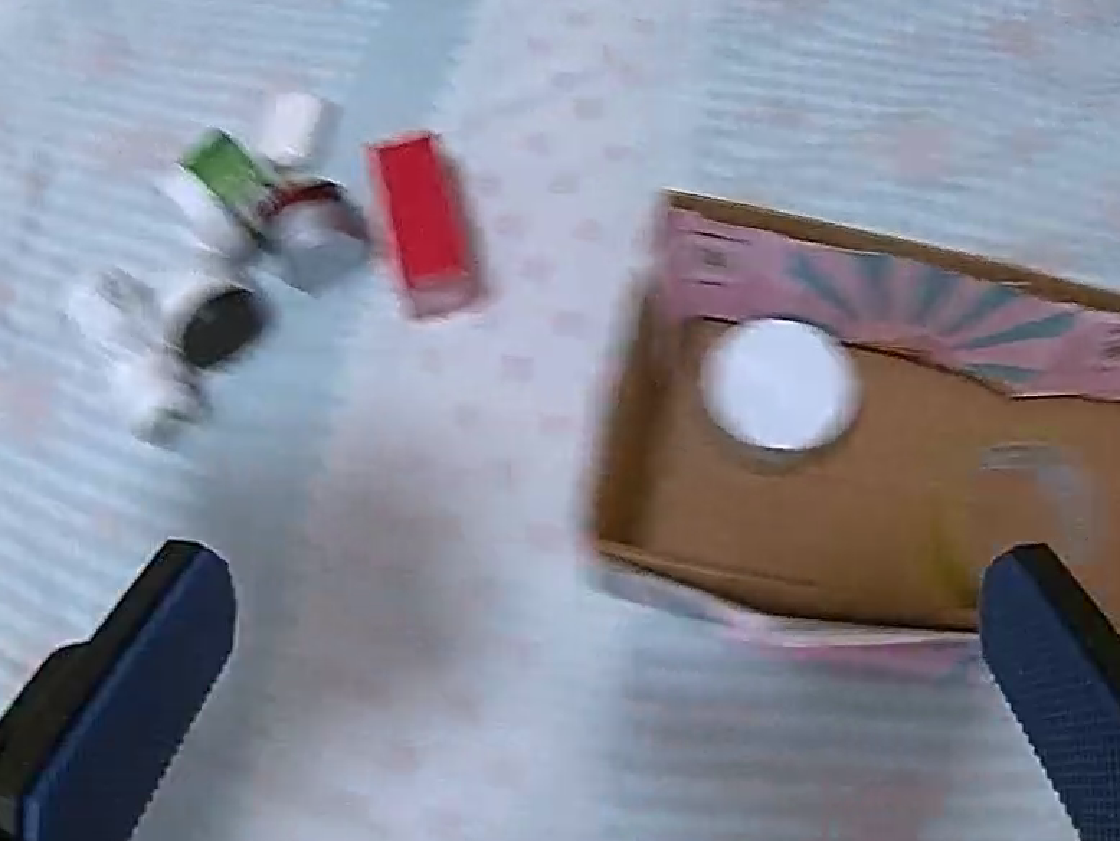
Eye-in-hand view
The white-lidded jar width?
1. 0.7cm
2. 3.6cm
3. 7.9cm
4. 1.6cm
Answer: 3
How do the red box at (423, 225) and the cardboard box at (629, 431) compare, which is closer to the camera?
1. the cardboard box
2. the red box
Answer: 1
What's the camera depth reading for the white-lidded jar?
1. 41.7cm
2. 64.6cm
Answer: 1
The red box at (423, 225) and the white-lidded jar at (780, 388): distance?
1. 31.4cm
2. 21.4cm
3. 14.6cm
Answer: 2
